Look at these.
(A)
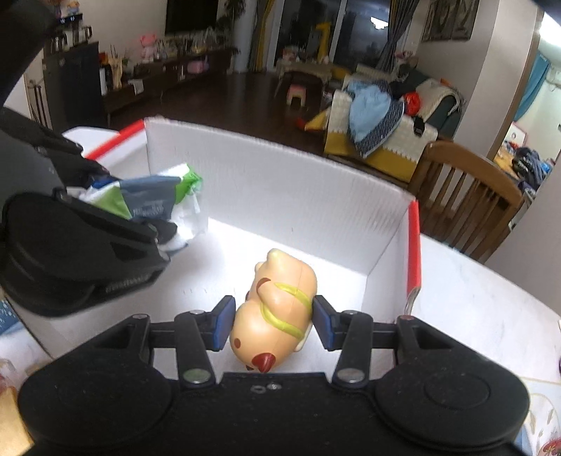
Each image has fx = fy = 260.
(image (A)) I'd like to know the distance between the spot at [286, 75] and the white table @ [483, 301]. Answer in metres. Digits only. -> 3.18
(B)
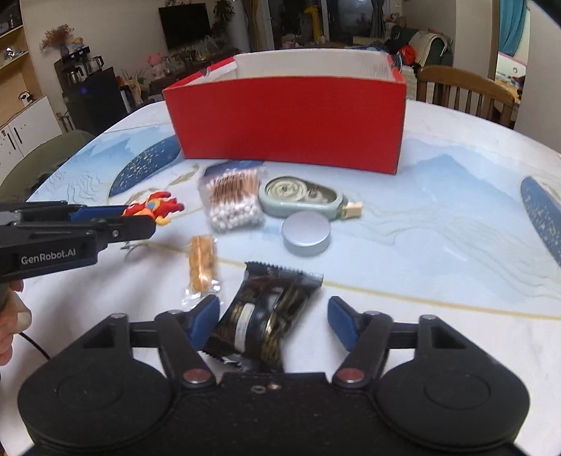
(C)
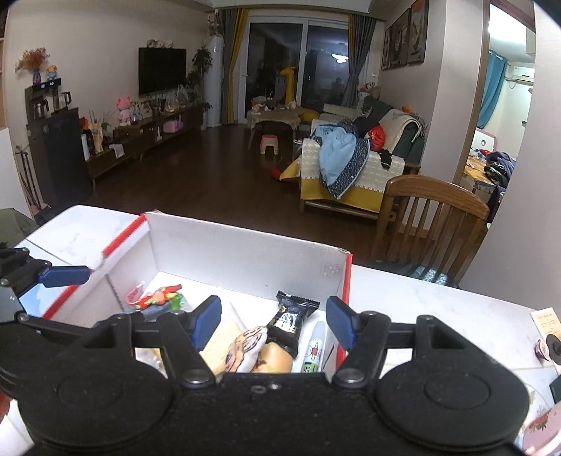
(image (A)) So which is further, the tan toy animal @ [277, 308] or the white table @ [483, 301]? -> white table
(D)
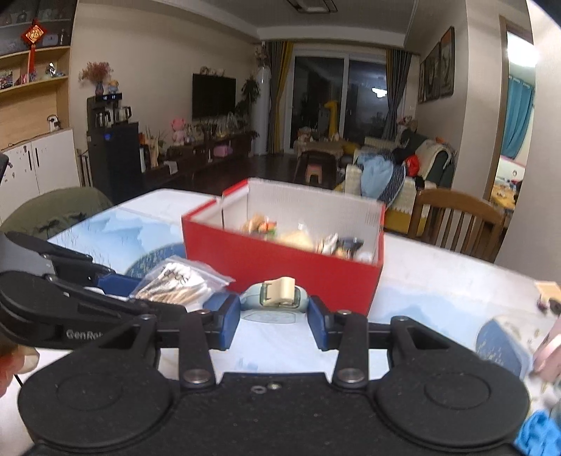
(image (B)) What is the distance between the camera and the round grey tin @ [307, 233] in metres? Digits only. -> 0.20
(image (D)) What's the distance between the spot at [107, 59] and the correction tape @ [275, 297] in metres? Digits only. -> 2.98
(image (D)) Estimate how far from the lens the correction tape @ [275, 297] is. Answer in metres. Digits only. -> 0.12
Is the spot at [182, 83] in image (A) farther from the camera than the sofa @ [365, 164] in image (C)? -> Yes.
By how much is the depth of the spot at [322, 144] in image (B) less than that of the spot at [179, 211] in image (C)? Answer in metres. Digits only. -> 1.66
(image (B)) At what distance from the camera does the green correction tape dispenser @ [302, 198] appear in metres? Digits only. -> 0.23
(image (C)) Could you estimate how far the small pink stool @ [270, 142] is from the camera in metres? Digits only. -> 3.12
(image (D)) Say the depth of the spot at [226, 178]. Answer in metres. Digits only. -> 3.35
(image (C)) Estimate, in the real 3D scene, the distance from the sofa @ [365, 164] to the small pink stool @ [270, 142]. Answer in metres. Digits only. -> 1.84
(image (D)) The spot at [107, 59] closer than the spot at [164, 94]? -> Yes.
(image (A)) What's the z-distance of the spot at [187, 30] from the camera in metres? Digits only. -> 2.52
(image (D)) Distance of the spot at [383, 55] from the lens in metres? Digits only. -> 3.42
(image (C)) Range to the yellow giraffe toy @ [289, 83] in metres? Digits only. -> 3.81
